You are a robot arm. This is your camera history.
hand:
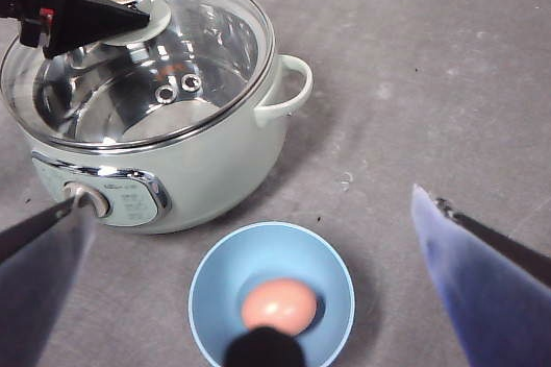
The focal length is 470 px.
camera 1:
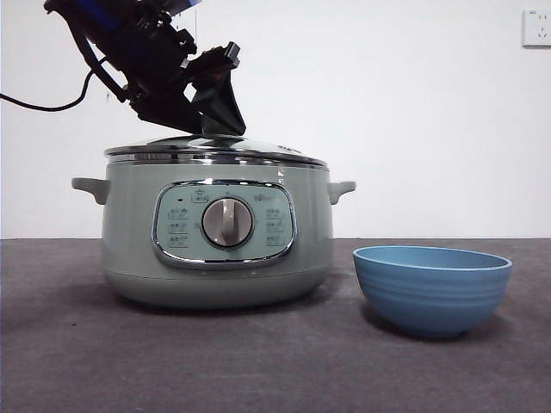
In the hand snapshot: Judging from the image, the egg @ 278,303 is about 5.5 cm long.
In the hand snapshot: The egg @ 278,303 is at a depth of 35.6 cm.
